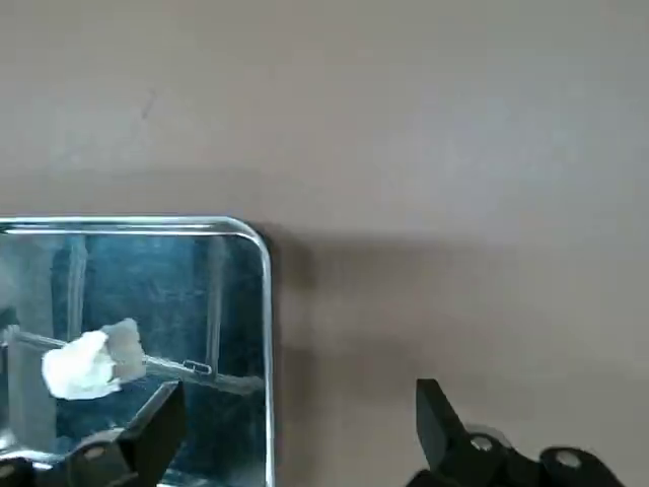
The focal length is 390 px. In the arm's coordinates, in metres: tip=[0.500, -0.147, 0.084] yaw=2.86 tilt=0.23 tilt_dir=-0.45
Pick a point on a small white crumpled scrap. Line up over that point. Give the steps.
Small white crumpled scrap: pixel (93, 361)
Going straight down, the gripper lands at: (342, 328)
Error right in the image ≈ -0.166 m
Error up in the image ≈ -0.030 m
Image right, in the arm's axes = (cos(yaw), sin(yaw)) = (cos(2.86), sin(2.86)) = (-0.961, 0.278)
Image up, in the arm's axes = (-sin(yaw), cos(yaw)) = (-0.278, -0.961)
Move = error right · image right + error up · image up = -0.166 · (-0.961, 0.278) + (-0.030) · (-0.278, -0.961) = (0.168, -0.017) m
Goal = tip + move = (0.500, -0.147) + (0.168, -0.017) = (0.668, -0.164) m
Distance to move = √(0.168² + (-0.017)²) = 0.169 m
Lined up already (within 0.02 m)? 0.169 ≥ 0.02, so no
